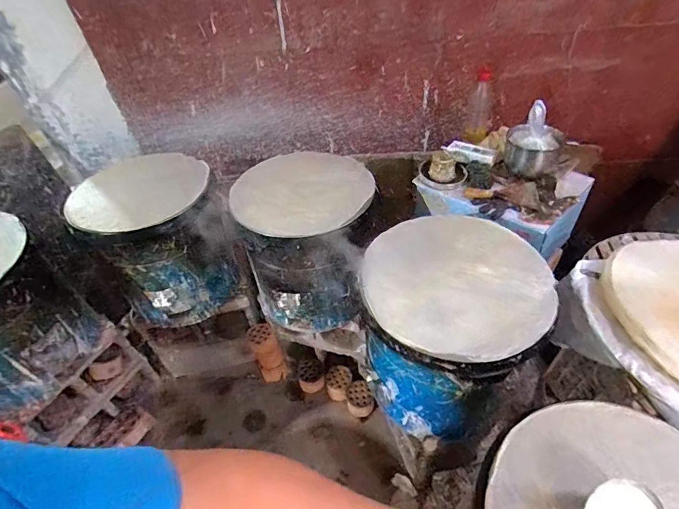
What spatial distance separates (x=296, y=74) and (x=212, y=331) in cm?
87.2

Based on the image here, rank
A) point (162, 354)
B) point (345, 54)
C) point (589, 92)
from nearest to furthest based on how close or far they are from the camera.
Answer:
1. point (345, 54)
2. point (589, 92)
3. point (162, 354)

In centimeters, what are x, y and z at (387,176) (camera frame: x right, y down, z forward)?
(17.4, -28.3, 141.6)

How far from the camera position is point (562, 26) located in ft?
3.348

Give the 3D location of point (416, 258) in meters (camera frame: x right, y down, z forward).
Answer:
(0.156, 0.008, 0.784)

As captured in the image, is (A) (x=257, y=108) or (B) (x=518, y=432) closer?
(B) (x=518, y=432)

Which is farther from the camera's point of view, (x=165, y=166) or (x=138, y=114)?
(x=138, y=114)

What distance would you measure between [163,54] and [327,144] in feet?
1.808

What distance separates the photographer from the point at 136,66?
1118 millimetres

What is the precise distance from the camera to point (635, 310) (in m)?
0.646

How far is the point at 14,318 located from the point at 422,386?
90.2 centimetres

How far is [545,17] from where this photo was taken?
3.314 feet

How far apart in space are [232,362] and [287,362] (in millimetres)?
218

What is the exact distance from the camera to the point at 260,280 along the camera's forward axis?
39.74 inches

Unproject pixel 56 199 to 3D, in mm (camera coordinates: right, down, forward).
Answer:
(-913, -177, 1251)

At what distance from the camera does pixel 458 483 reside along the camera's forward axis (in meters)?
0.845

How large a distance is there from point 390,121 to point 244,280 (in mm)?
701

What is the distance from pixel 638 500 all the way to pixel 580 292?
357 mm

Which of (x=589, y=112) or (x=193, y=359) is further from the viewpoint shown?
(x=193, y=359)

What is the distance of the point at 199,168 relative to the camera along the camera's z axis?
1.055m

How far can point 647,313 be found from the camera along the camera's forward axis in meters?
0.645

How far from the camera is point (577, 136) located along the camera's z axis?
1.308 m

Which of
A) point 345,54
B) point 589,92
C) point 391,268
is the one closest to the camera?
point 391,268
